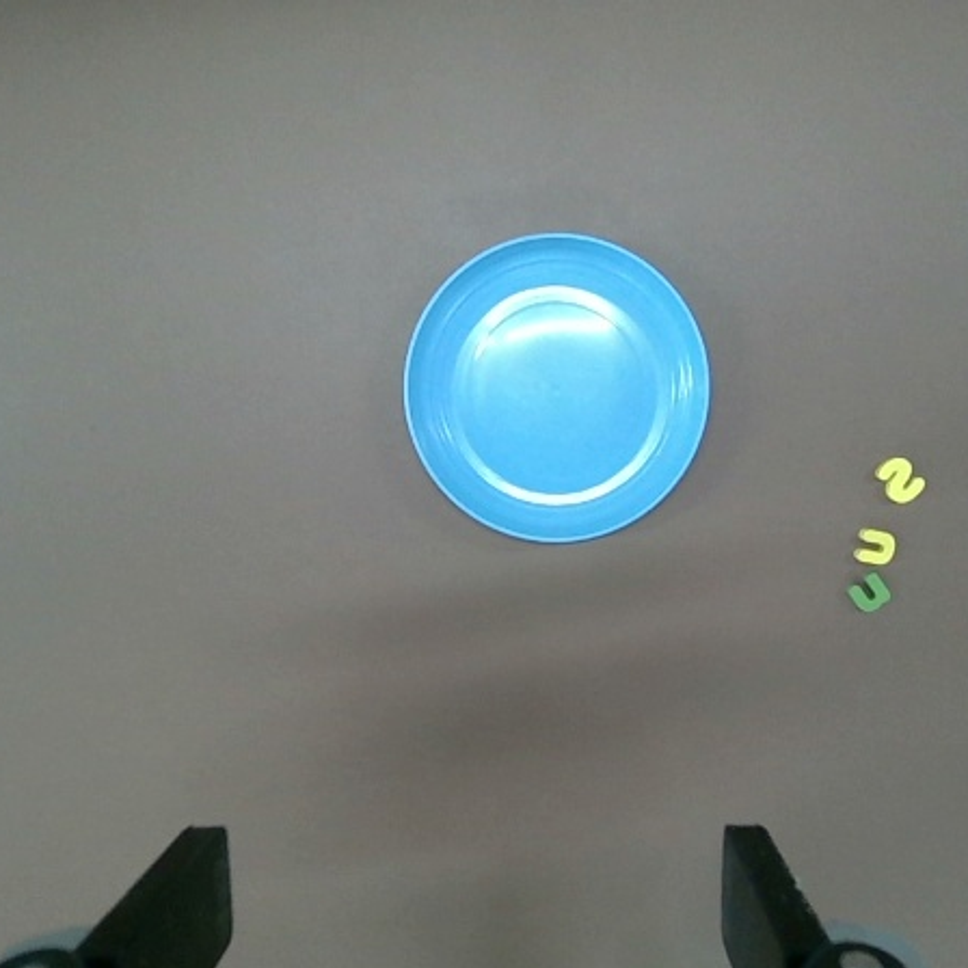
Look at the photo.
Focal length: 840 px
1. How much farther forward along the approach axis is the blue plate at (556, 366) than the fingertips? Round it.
The blue plate at (556, 366) is 40 cm ahead.
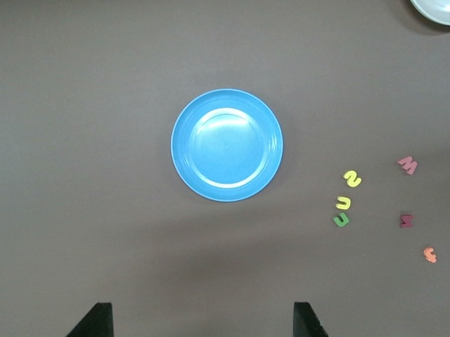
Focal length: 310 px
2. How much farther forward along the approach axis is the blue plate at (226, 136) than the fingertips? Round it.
The blue plate at (226, 136) is 40 cm ahead.
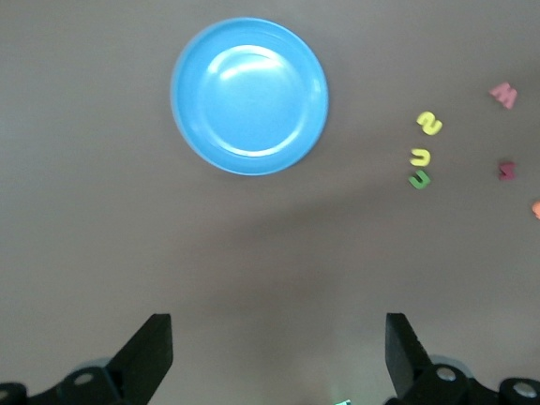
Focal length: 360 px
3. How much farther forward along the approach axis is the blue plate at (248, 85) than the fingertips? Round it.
The blue plate at (248, 85) is 33 cm ahead.
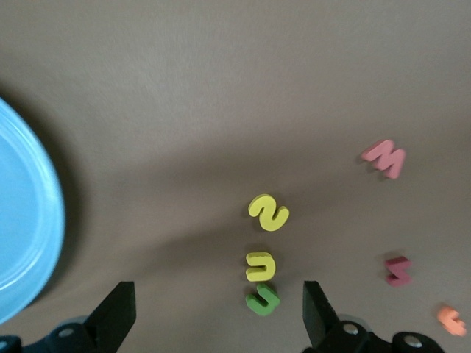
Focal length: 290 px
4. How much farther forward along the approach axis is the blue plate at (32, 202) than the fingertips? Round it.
The blue plate at (32, 202) is 4 cm ahead.
